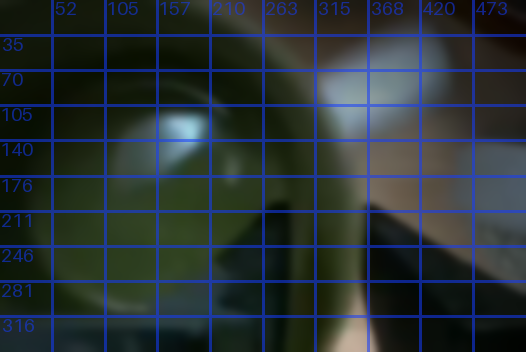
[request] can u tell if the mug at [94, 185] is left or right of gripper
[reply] left
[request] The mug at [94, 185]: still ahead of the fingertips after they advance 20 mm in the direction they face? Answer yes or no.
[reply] yes
